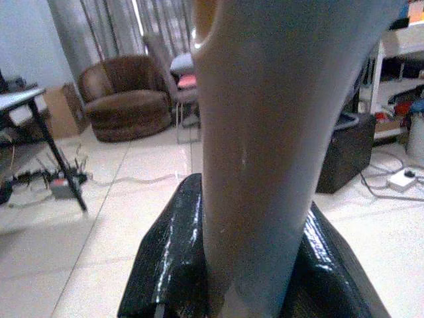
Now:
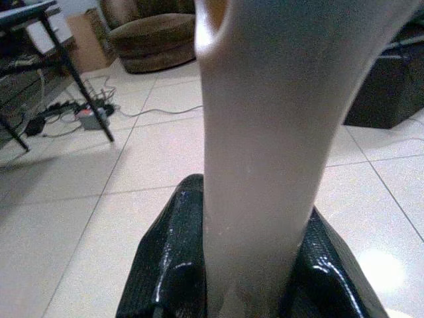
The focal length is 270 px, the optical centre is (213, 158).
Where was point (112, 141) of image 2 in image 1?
[85, 210]
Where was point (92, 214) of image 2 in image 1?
[65, 288]
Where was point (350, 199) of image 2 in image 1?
hidden
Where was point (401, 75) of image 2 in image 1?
[334, 152]
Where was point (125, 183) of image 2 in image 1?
[100, 253]
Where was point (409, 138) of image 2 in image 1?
[348, 202]
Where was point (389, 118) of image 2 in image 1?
[330, 186]
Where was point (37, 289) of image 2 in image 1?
out of view
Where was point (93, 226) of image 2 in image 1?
[66, 301]
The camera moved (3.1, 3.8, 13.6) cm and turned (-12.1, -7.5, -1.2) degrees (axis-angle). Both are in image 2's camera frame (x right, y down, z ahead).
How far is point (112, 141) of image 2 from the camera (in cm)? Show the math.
In image 1: (85, 210)
Lens distortion: small
With the camera's turn undone = (85, 210) rotated by (12.1, 7.5, 1.2) degrees = (127, 149)
Parallax in x = 127 - 112 = 15 px
Pixels from centre = 127 - 213 = -86 px
Depth = (focal length * move right - pixels from centre * move ahead) / parallax = (270 * 3.1 - (-86) * 13.6) / 15 = (837 - (-1169.6)) / 15 = 2006.6 / 15 = 133.8 cm
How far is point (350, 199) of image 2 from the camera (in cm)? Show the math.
In image 1: hidden, so can't triangulate
Depth by eye ≈ 81.9 cm
